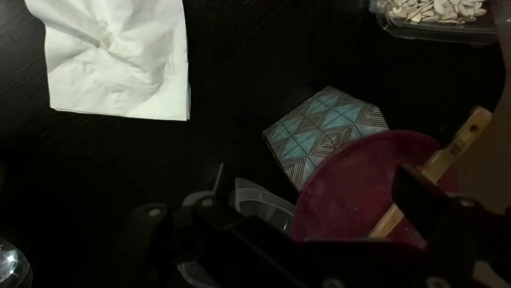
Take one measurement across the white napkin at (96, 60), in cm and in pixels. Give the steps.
True span ≈ 15.6 cm
Endpoints: (46, 60), (187, 60)
Apparent span = 187 - 46 = 141 px
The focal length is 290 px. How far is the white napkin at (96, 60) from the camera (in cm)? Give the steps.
Depth = focal length * true span / apparent span = 290 * 15.6 / 141 = 32.1 cm
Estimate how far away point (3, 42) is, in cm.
32.2
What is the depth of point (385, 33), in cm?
39.1
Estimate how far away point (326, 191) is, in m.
0.305
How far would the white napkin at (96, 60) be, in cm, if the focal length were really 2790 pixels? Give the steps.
Depth = focal length * true span / apparent span = 2790 * 15.6 / 141 = 308.7 cm
